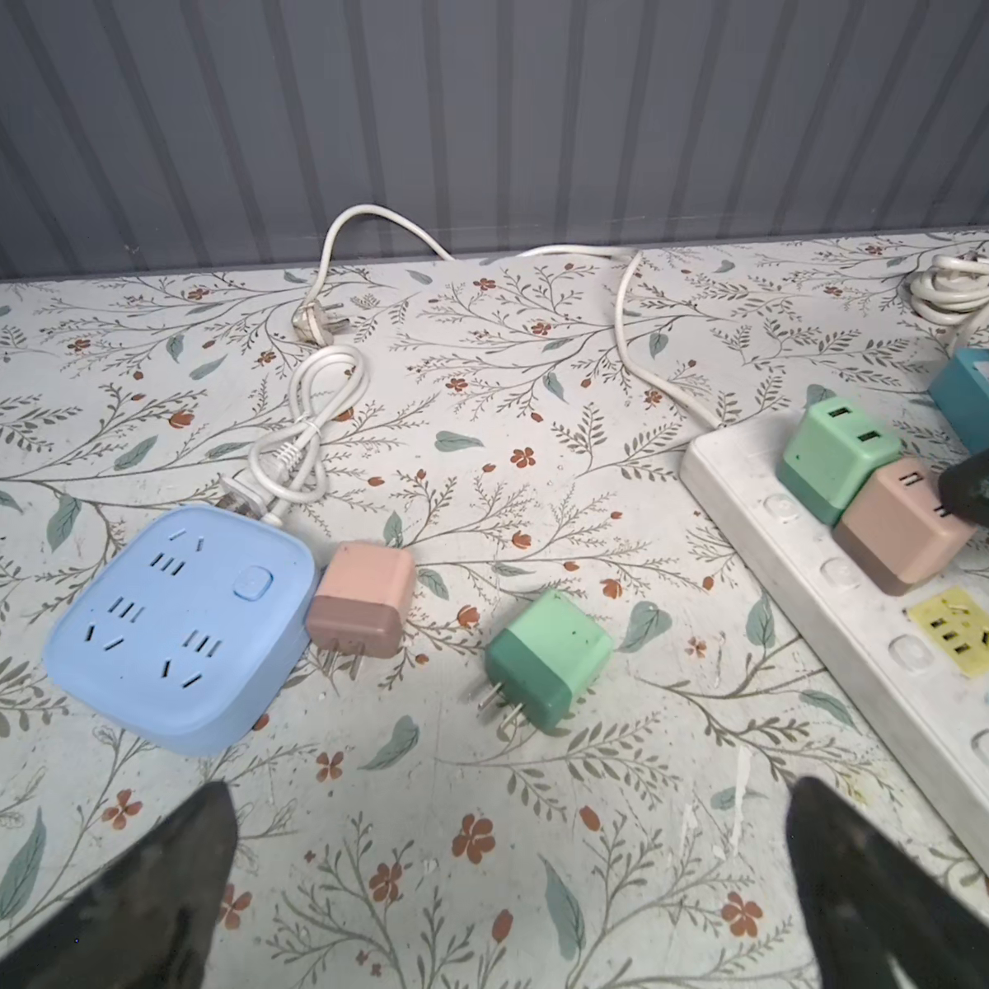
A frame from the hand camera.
Query: which closer to fingertip, the green adapter at column 841, row 444 or the green plug at column 549, row 653
a) the green adapter
b) the green plug
Result: b
Query: How far forward, along the gripper's axis, is the blue square socket block at column 175, row 647 from the tips of the jaws?
a) 128 millimetres
b) 274 millimetres
c) 60 millimetres
d) 586 millimetres
Result: a
Query: lateral delta fingertips to the blue square socket block at column 175, row 647
a) 143 millimetres right
b) 143 millimetres left
Result: b
